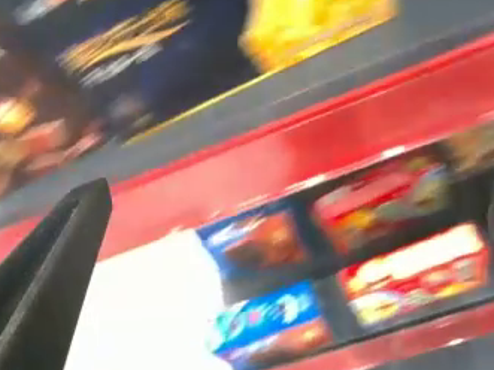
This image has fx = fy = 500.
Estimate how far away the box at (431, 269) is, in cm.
49.3
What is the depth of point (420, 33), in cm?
23.8
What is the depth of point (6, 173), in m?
0.284
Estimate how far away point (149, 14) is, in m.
0.214
